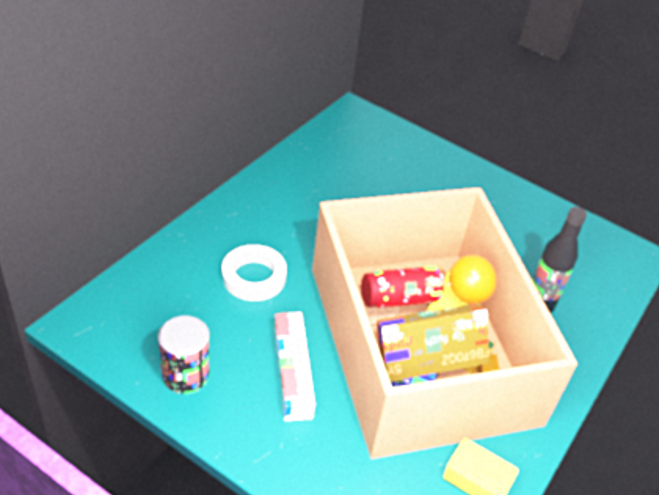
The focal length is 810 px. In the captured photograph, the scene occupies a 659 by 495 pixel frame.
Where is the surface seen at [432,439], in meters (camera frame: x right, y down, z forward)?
(0.160, 0.297, 1.243)

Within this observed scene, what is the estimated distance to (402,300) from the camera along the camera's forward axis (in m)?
1.31

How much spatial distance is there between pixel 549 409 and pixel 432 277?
283mm

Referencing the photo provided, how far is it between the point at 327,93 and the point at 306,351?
70.3 centimetres

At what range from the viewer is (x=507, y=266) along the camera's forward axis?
135.8 cm

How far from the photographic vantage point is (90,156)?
1276 millimetres

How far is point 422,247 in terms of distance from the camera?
1520mm

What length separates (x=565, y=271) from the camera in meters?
1.40

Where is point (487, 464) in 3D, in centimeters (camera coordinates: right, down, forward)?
(23.8, 32.6, 120.3)

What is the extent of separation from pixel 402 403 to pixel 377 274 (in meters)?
0.25

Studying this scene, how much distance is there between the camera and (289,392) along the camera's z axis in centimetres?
126.2

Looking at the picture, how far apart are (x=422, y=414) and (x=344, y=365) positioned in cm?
20.2

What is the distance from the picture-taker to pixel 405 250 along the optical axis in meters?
1.51

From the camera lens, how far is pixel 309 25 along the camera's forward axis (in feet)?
5.35

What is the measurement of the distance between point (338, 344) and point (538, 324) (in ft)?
1.10

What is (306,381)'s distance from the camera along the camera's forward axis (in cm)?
127.9

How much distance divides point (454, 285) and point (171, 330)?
1.499 ft

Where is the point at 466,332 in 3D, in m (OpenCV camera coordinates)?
(0.214, 0.132, 1.245)
